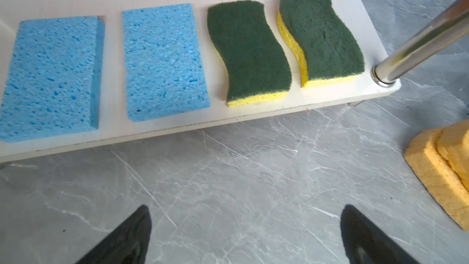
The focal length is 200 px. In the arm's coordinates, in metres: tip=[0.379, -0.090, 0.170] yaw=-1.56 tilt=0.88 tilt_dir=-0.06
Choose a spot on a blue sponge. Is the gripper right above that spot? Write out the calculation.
Blue sponge: pixel (50, 105)
Spot straight below the gripper: (233, 205)
Offset right in the image ≈ -0.173 m
Offset up in the image ≈ 0.082 m
Image right, in the arm's axes = (cos(yaw), sin(yaw)) = (cos(-1.56), sin(-1.56)) = (0.011, -1.000)
Image up, in the arm's axes = (-sin(yaw), cos(yaw)) = (1.000, 0.011)
Move = offset right × image right + offset up × image up = -0.173 × (0.011, -1.000) + 0.082 × (1.000, 0.011) = (0.080, 0.174) m
Target = tip + move = (0.379, -0.090) + (0.080, 0.174) = (0.459, 0.084) m
Distance to move = √(0.080² + 0.174²) = 0.192 m
Lined up (within 0.02 m)? 0.192 ≥ 0.02, so no
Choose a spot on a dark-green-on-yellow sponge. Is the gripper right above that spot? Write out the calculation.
Dark-green-on-yellow sponge: pixel (322, 44)
Spot straight below the gripper: (233, 205)
Offset right in the image ≈ 0.092 m
Offset up in the image ≈ 0.154 m
Image right, in the arm's axes = (cos(yaw), sin(yaw)) = (cos(-1.56), sin(-1.56)) = (0.011, -1.000)
Image up, in the arm's axes = (-sin(yaw), cos(yaw)) = (1.000, 0.011)
Move = offset right × image right + offset up × image up = 0.092 × (0.011, -1.000) + 0.154 × (1.000, 0.011) = (0.155, -0.090) m
Target = tip + move = (0.379, -0.090) + (0.155, -0.090) = (0.534, -0.180) m
Distance to move = √(0.155² + (-0.090)²) = 0.179 m
Lined up (within 0.02 m)? 0.179 ≥ 0.02, so no
